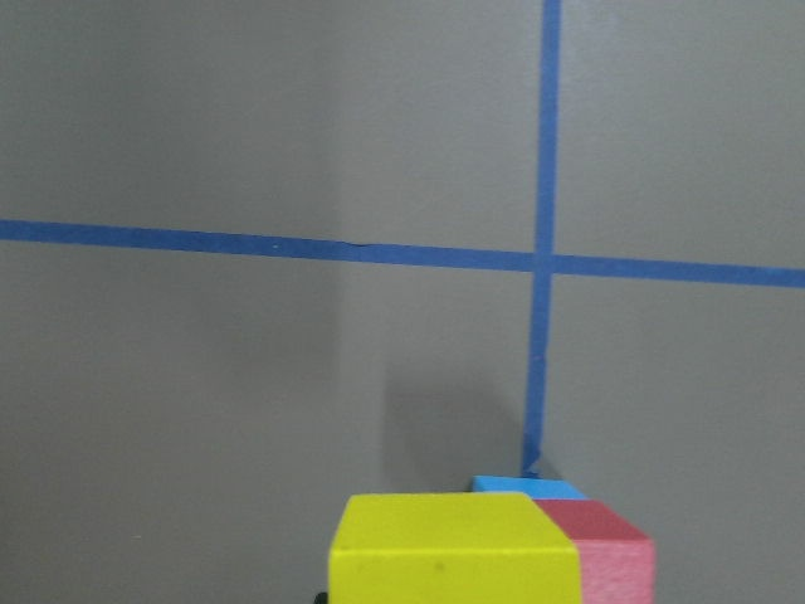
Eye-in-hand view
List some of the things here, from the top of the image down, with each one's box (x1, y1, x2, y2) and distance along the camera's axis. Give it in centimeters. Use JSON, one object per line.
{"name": "blue block", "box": [473, 476, 587, 500], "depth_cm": 28.5}
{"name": "red block", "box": [535, 500, 655, 604], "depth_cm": 20.2}

